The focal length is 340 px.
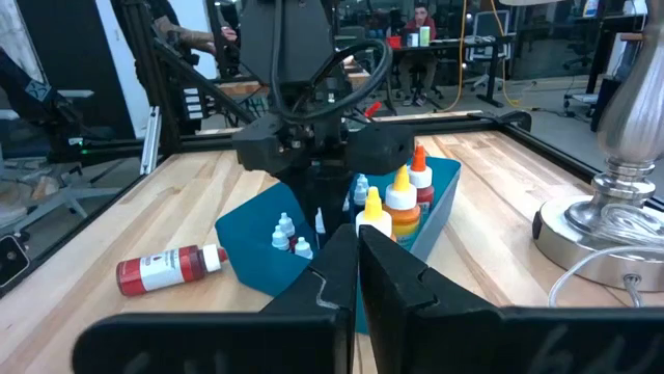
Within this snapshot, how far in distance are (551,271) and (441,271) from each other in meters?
0.104

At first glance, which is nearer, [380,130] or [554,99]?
[380,130]

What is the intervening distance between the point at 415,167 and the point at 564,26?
456.6 cm

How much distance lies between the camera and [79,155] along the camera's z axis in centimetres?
74.3

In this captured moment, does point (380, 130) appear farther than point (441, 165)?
No

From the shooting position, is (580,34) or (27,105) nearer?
(27,105)

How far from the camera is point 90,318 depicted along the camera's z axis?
30.8 cm

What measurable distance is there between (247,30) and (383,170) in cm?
13.8

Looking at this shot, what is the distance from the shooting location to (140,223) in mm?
464

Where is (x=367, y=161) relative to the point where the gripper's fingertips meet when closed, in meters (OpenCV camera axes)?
(0.019, -0.038, 0.158)

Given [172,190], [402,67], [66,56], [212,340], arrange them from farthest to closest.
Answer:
[402,67], [66,56], [172,190], [212,340]

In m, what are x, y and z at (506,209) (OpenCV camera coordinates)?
(0.229, 0.029, 0.439)

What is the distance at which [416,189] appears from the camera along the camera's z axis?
31.5 centimetres

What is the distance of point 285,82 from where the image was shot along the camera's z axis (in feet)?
0.766

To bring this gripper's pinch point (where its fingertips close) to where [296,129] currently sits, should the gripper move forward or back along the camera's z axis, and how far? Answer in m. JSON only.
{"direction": "forward", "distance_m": 0.159}

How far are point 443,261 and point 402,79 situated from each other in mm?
3516

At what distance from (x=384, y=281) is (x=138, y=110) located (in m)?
3.672

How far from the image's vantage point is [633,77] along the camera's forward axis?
0.289m

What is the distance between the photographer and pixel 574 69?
3878 millimetres

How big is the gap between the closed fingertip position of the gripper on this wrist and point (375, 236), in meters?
0.015

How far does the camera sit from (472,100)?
3.673 m

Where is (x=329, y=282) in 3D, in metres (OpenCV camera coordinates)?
(0.000, 0.019, 0.069)

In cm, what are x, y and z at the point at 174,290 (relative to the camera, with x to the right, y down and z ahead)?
(-15.6, 10.3, 33.6)

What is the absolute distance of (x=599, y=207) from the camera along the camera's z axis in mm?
322

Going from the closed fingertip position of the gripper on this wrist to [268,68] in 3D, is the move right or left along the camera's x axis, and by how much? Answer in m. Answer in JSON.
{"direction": "left", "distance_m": 0.053}

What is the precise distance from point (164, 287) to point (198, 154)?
0.434 meters

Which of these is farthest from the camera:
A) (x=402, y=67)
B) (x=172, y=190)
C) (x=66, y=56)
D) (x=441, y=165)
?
(x=402, y=67)
